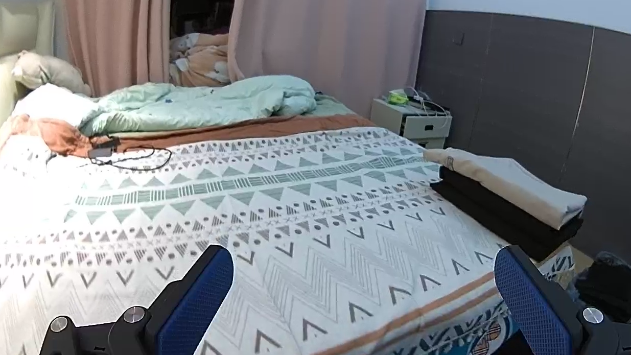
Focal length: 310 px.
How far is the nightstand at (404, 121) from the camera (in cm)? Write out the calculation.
Actual span: about 56.9 cm
Edges: (370, 114), (449, 131)
Apparent span = sqrt((449 - 370)^2 + (131 - 114)^2) = 81 px
Depth = focal length * actual span / apparent span = 310 * 56.9 / 81 = 217.8 cm
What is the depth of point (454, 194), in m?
0.855
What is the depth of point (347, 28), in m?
1.981
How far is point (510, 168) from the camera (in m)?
0.881
